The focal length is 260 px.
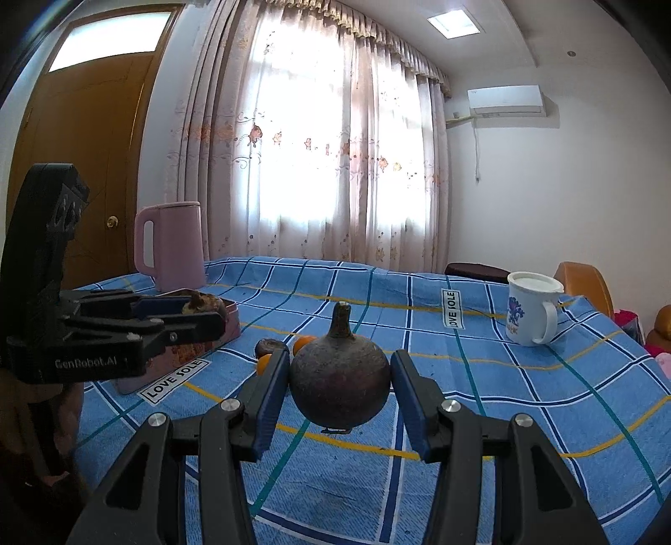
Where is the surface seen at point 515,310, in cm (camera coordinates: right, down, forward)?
(26.5, 3.3, 32.0)

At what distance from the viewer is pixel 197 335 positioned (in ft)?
0.443

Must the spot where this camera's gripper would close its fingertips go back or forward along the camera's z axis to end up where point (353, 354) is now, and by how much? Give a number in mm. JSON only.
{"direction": "back", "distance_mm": 25}

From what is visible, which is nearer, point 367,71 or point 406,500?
point 406,500

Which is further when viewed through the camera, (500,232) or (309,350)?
(500,232)

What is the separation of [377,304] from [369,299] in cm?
2.0

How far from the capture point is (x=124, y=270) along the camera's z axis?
931 millimetres

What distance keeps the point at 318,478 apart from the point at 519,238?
2.552 meters

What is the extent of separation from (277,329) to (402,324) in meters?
0.193

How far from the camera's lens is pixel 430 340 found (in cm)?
33.7

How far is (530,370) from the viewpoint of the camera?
24.3cm

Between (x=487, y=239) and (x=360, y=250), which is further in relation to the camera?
(x=487, y=239)

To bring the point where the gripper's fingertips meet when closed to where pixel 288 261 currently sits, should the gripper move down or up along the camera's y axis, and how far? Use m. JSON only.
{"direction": "up", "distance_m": 0.100}

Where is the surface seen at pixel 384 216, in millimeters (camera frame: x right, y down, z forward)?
(345, -538, 1846)

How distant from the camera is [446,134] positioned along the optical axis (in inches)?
87.89

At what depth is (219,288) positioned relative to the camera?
55.7 centimetres

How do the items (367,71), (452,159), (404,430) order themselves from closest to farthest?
(404,430), (367,71), (452,159)

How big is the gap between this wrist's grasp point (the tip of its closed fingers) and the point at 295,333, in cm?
23.2

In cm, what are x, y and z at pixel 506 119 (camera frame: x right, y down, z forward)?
(166.0, -166.7, 171.1)

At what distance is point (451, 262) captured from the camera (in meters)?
2.509

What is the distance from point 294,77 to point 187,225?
128.2 centimetres

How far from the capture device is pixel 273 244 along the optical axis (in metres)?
1.359

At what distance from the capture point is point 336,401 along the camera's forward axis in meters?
0.097

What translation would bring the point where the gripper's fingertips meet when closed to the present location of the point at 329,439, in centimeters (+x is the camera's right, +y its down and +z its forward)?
(-0.8, 7.8, 4.3)

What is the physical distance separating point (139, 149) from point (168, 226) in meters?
0.844

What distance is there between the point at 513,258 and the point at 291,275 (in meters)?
2.301

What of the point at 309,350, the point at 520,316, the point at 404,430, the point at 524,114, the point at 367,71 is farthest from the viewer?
the point at 524,114
